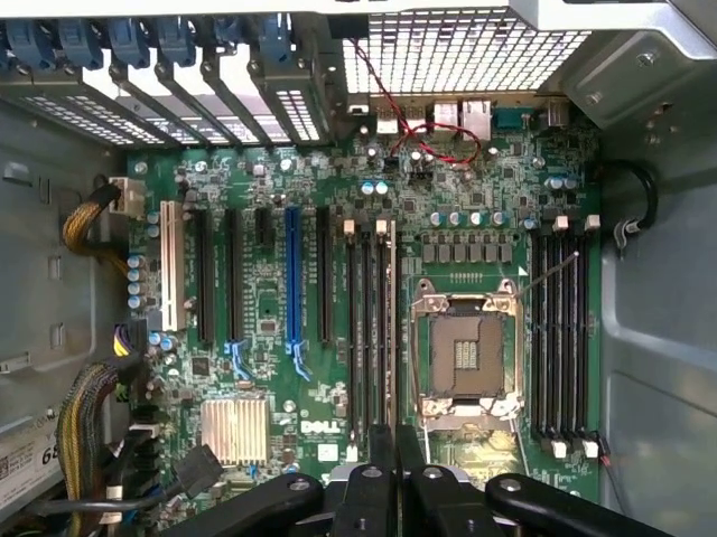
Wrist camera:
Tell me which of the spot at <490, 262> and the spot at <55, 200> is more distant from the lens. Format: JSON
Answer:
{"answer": "spot at <490, 262>"}
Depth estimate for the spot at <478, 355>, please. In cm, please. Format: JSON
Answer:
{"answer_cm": 29.9}
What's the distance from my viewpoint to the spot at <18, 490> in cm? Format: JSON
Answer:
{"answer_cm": 21.9}
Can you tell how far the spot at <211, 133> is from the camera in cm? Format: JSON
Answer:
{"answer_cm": 27.4}
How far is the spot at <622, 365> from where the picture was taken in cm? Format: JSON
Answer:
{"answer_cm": 27.6}
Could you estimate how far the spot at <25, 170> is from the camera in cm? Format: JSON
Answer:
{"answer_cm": 22.2}
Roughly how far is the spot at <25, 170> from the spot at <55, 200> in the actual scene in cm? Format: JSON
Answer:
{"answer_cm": 2.5}
